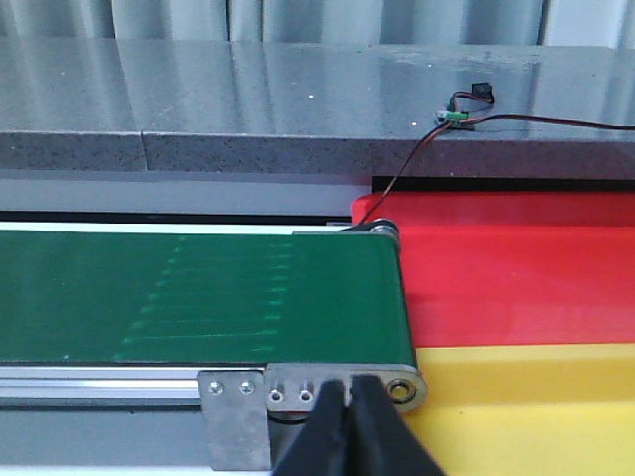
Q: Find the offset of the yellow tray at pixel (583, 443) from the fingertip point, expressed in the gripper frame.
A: 13.2 centimetres right, 14.1 centimetres down and 17.9 centimetres forward in the gripper frame.
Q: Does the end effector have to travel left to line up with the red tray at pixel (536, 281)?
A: no
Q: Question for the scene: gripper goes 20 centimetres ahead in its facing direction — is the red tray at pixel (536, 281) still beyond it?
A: yes
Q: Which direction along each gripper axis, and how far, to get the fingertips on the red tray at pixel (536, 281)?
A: Measured from the fingertips in gripper coordinates, the red tray at pixel (536, 281) lies 15.9 centimetres right, 11.7 centimetres down and 36.6 centimetres forward.
